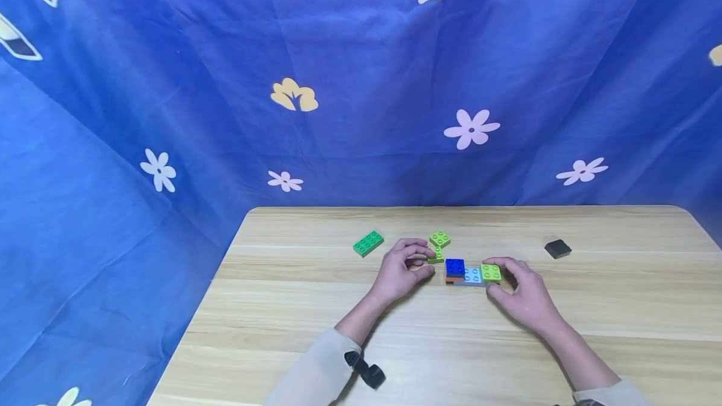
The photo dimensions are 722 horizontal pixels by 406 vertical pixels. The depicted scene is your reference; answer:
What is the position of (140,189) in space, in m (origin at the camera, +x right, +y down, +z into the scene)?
(-0.325, -0.022, 0.436)

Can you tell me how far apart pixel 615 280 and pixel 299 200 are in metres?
0.68

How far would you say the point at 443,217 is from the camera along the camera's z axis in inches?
25.52

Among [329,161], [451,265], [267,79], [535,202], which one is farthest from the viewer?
[535,202]

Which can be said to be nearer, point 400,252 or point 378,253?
point 400,252

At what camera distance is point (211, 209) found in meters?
0.61

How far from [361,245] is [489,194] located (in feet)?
1.05

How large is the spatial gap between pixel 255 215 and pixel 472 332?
56.0cm

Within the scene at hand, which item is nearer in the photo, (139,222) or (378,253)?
(139,222)

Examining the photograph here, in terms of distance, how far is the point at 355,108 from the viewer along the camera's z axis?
0.44 meters

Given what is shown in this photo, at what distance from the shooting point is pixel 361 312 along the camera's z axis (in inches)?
18.37

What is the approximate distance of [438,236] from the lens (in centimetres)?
59.2

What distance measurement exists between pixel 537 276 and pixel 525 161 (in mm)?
238

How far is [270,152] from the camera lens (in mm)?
564

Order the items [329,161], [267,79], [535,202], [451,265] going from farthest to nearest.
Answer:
[535,202] > [329,161] > [451,265] > [267,79]

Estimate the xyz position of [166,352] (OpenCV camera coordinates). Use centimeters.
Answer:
(-35.0, 29.8, 52.7)

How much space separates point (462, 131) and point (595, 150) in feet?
0.84

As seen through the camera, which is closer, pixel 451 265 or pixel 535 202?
pixel 451 265

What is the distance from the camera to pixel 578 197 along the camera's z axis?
1.988 ft

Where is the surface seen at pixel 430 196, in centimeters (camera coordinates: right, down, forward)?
(16.0, -1.7, 64.4)

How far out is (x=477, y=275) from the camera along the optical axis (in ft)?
1.71

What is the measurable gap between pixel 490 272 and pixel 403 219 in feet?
0.76

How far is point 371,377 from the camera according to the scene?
428 mm
